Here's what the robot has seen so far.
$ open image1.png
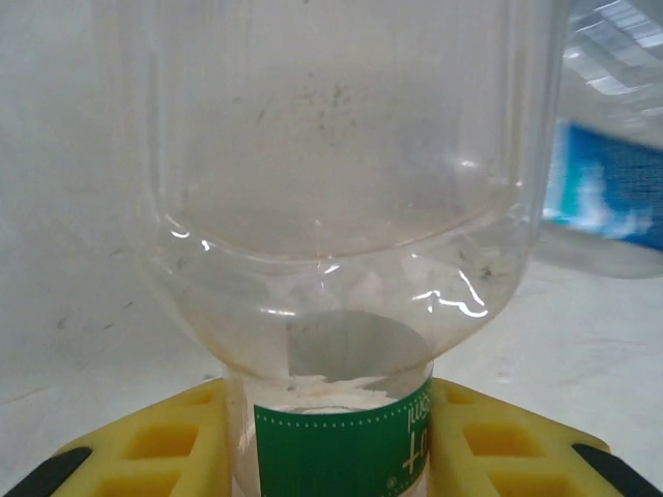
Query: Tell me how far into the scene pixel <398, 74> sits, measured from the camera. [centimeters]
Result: 20.0 cm
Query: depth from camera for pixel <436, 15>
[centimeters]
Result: 20.9 cm
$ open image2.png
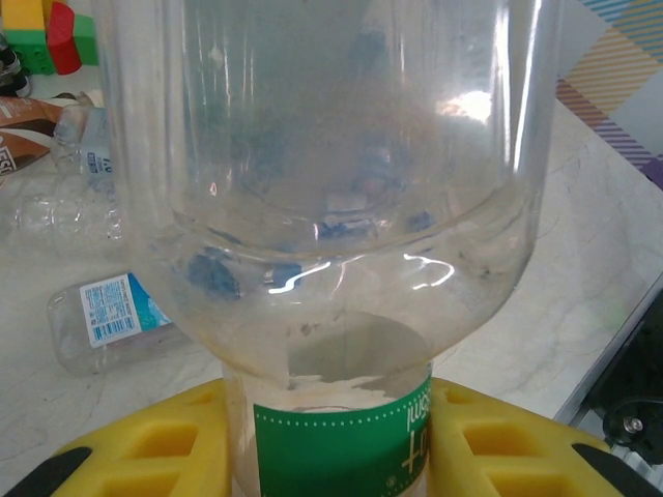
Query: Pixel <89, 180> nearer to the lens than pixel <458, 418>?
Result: no
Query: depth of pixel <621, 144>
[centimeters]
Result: 60.5 cm
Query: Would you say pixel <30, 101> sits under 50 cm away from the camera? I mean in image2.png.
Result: yes
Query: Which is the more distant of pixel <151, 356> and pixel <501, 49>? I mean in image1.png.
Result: pixel <501, 49>
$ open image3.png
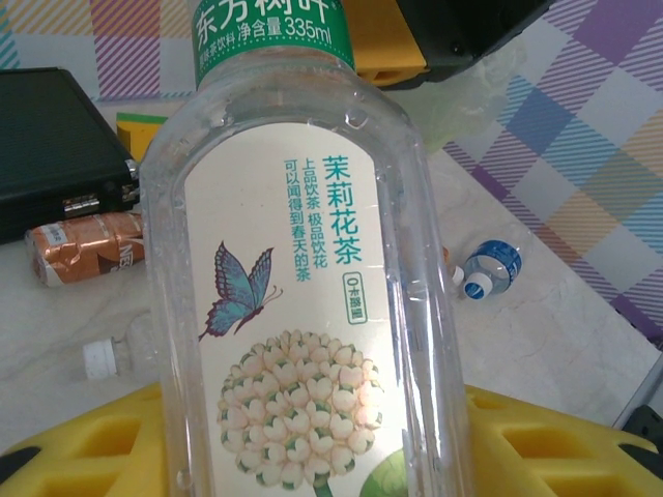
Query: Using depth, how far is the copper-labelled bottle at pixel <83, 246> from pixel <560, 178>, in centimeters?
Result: 74.6 cm
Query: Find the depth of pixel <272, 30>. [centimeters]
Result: 8.4 cm
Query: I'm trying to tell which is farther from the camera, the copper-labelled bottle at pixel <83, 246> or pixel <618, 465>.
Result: the copper-labelled bottle at pixel <83, 246>
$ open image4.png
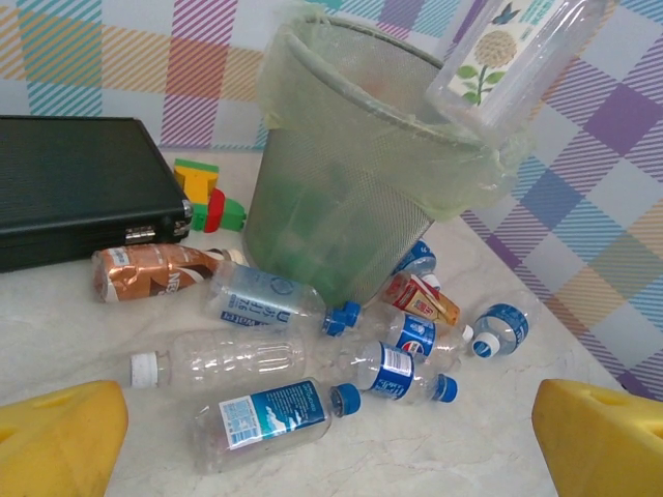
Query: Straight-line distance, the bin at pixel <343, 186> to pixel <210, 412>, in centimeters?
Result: 23.4 cm
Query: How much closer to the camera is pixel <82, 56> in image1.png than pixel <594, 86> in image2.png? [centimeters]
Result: 42.9 cm
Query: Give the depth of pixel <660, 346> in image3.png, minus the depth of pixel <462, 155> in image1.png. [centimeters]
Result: 44.2 cm
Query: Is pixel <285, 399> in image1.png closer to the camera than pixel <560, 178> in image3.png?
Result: yes
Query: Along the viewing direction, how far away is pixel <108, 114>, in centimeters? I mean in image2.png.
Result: 30.4 cm
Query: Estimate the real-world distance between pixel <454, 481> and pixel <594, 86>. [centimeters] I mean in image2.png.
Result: 71.1 cm
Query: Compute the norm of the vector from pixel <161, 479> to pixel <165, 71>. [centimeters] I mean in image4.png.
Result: 53.9 cm
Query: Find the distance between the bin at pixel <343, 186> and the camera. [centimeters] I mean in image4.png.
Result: 39.3 cm
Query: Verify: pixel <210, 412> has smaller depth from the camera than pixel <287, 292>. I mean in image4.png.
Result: yes
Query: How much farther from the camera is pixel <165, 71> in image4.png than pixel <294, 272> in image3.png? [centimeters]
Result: 54.0 cm
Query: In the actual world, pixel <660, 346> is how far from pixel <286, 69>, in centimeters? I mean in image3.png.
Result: 81.5 cm
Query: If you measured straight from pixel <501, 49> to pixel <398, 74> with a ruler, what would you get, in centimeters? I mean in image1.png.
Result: 6.7 cm
